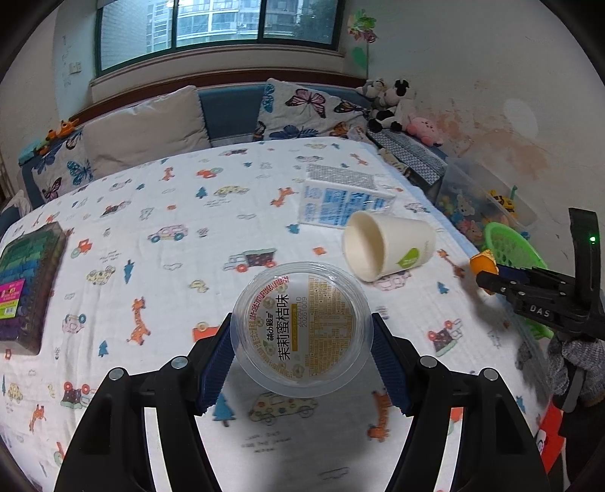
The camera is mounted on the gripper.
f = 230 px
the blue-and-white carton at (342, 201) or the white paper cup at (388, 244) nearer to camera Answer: The white paper cup.
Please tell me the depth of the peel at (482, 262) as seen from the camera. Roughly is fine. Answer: 20 centimetres.
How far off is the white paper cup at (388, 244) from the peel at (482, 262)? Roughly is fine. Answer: 13 centimetres.
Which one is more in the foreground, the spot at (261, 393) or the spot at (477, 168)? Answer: The spot at (261, 393).
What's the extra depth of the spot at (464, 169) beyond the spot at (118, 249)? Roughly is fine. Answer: 60 centimetres.
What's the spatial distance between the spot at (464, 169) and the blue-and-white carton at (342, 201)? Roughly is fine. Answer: 97 centimetres.
